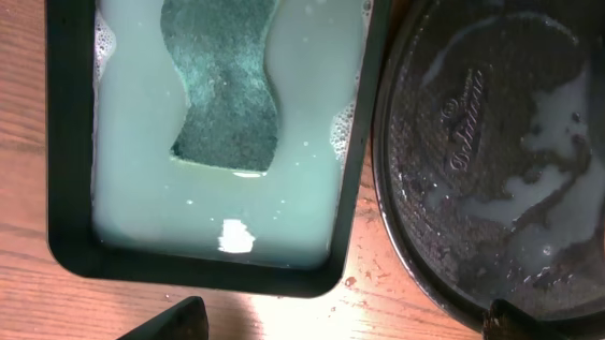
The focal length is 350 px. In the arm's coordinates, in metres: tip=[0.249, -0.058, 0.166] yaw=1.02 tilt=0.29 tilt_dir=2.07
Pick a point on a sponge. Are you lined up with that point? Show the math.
Sponge: pixel (213, 28)
Spot straight below the gripper: (311, 193)
Error right in the image ≈ -0.059 m
Error up in the image ≈ 0.108 m
Image right, in the arm's axes = (cos(yaw), sin(yaw)) = (cos(1.02), sin(1.02)) = (0.523, 0.852)
Image up, in the arm's axes = (-sin(yaw), cos(yaw)) = (-0.852, 0.523)
Move = error right × image right + error up × image up = -0.059 × (0.523, 0.852) + 0.108 × (-0.852, 0.523) = (-0.123, 0.006) m
Goal = tip + move = (0.249, -0.058) + (-0.123, 0.006) = (0.126, -0.052) m
Length of the move = √((-0.123)² + 0.006²) = 0.123 m
Lined up (within 0.02 m)? 0.123 ≥ 0.02, so no
